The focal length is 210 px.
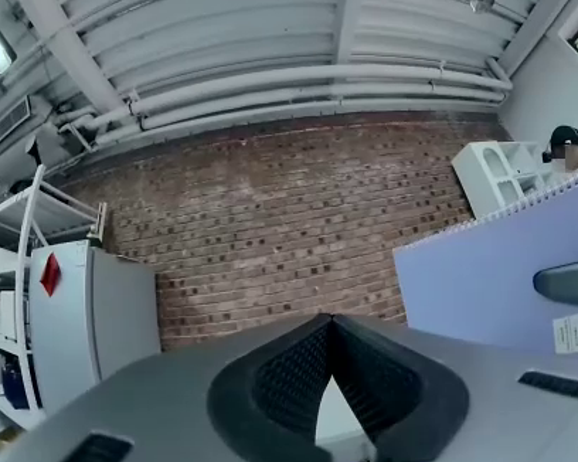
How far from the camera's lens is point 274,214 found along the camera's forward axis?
1403 millimetres

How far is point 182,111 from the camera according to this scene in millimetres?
1358

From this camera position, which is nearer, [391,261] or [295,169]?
[391,261]

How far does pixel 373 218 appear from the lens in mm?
1337

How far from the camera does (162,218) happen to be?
57.54 inches

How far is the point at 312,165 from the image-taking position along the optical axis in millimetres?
1477

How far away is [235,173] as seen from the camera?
4.946 feet

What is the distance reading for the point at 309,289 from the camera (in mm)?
1262

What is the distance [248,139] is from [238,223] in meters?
0.671

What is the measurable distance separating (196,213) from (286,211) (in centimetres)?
62.2

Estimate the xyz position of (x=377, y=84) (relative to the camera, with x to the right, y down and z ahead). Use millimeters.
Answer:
(633, -1120, 1297)

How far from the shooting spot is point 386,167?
1427 mm

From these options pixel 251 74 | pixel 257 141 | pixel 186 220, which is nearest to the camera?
pixel 251 74

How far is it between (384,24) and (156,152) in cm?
210.3

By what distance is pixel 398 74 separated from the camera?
3.804 feet

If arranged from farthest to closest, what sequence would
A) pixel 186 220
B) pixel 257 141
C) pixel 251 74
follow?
pixel 257 141
pixel 186 220
pixel 251 74

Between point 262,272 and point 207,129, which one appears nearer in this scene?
point 262,272

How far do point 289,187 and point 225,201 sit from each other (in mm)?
442

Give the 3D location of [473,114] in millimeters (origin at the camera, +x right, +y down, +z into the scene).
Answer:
(1937, -1250, 1530)

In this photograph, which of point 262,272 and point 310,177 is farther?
point 310,177

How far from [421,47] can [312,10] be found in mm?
1044

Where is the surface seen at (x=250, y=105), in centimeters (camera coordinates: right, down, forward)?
(-31.1, -88.8, 140.3)

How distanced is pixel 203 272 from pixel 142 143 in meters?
1.277
